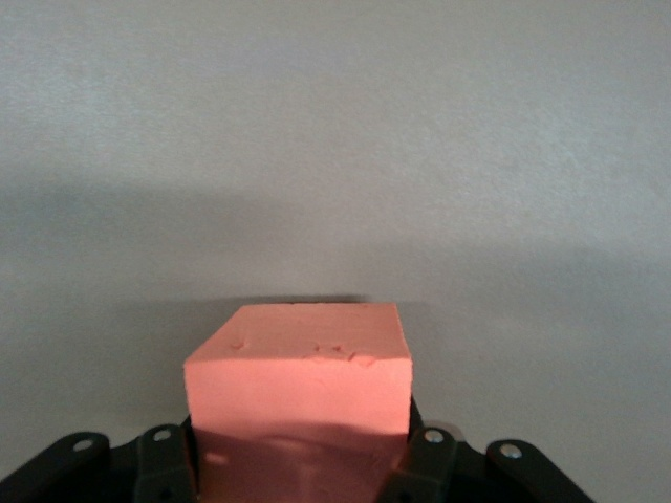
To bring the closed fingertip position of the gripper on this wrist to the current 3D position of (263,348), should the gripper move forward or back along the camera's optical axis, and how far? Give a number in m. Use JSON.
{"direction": "back", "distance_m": 0.048}

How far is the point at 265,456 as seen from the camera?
0.116 metres

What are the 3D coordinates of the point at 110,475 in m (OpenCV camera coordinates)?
(-0.058, 0.056, 0.102)

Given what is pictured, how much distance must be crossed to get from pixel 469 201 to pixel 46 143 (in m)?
0.178

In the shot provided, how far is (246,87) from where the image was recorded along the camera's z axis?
164 mm

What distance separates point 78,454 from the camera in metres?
0.101

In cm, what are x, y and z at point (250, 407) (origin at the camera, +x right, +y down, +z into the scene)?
(-2.4, 4.2, 11.1)

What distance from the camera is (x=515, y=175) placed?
175 millimetres

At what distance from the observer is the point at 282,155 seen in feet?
0.555

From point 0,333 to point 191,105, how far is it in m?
0.131

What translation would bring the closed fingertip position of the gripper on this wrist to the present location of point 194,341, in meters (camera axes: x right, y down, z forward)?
(-0.054, -0.024, 0.016)

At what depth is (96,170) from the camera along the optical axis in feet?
0.548

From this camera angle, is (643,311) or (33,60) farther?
(643,311)

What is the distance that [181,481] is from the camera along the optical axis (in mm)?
87

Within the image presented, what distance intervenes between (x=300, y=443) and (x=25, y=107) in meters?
0.168

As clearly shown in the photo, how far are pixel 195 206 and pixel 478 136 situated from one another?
0.404 feet

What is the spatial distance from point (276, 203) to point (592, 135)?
13.9cm

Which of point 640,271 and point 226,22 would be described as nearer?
point 226,22

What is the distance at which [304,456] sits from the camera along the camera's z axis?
11.5cm

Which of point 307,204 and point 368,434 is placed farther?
point 307,204

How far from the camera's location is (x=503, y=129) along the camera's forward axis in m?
0.171

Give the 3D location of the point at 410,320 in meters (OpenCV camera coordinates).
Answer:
(0.032, 0.029, 0.183)

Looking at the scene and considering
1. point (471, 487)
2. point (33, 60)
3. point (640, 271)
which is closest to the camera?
point (471, 487)

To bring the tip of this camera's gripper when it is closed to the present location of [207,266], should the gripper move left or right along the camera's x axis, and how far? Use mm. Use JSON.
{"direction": "left", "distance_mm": 47}

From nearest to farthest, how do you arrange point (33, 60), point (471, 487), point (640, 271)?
point (471, 487), point (33, 60), point (640, 271)

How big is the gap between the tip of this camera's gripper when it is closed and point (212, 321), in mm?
59

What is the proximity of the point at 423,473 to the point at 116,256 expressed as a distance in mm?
149
